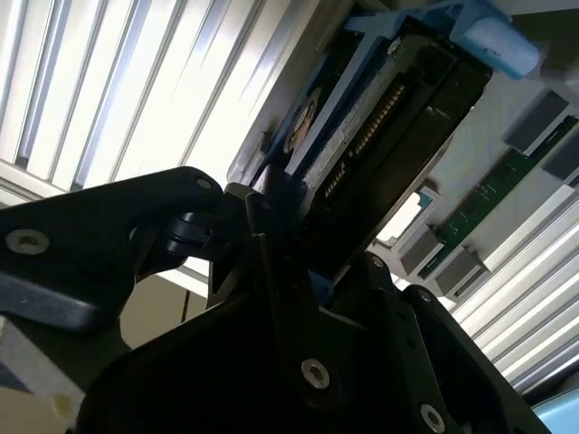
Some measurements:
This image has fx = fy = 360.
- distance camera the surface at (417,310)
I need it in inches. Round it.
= 4
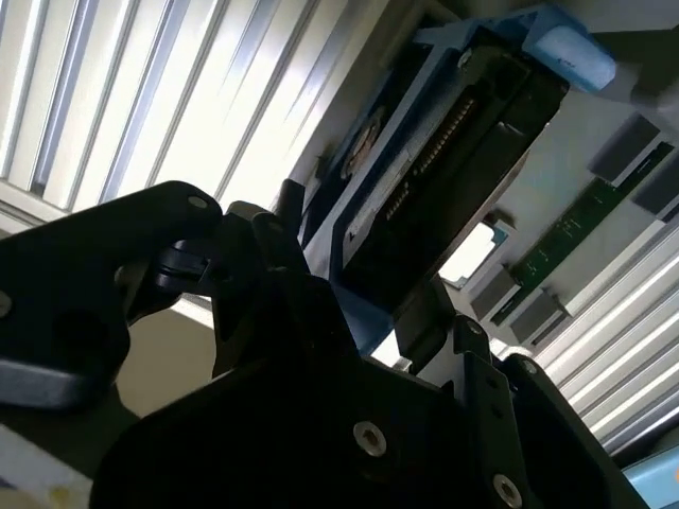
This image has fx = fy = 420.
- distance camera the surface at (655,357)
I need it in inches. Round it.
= 12
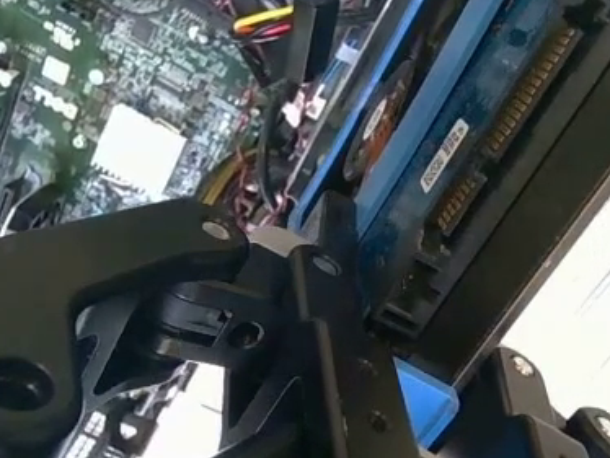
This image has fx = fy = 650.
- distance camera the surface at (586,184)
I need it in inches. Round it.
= 4
